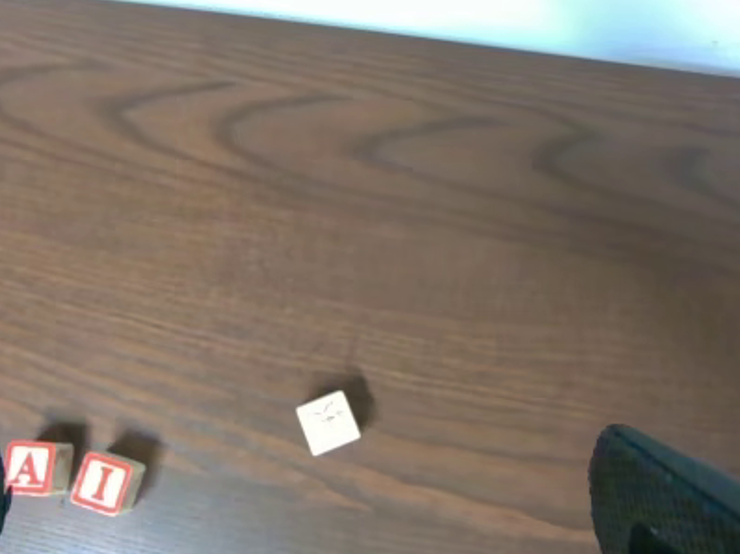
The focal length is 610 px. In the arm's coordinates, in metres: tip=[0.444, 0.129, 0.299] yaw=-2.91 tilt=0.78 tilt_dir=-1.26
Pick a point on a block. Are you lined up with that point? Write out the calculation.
Block: pixel (324, 415)
Spot straight below the gripper: (326, 475)
Offset right in the picture: about 0.000 m
Offset up in the picture: about 0.035 m
Picture right, in the arm's axes = (cos(yaw), sin(yaw)) = (cos(-2.91), sin(-2.91)) = (-0.973, -0.230)
Picture up, in the arm's axes = (-sin(yaw), cos(yaw)) = (0.230, -0.973)
Move = offset right * picture right + offset up * picture up = 0.000 * (-0.973, -0.230) + 0.035 * (0.230, -0.973) = (0.008, -0.034) m
Target = tip + move = (0.444, 0.129) + (0.008, -0.034) = (0.452, 0.095) m
Distance to move = sqrt(0.008^2 + (-0.034)^2) = 0.035 m
Lined up (within 0.02 m)? 0.035 >= 0.02, so no
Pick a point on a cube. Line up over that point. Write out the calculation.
Cube: pixel (105, 489)
Spot straight below the gripper: (326, 475)
Offset right in the picture: about -0.133 m
Offset up in the picture: about -0.009 m
Picture right, in the arm's axes = (cos(yaw), sin(yaw)) = (cos(-2.91), sin(-2.91)) = (-0.973, -0.230)
Picture up, in the arm's axes = (-sin(yaw), cos(yaw)) = (0.230, -0.973)
Move = offset right * picture right + offset up * picture up = -0.133 * (-0.973, -0.230) + (-0.009) * (0.230, -0.973) = (0.127, 0.039) m
Target = tip + move = (0.444, 0.129) + (0.127, 0.039) = (0.571, 0.168) m
Distance to move = sqrt(0.127^2 + 0.039^2) = 0.133 m
Lined up before moving (within 0.02 m)? 0.133 >= 0.02, so no
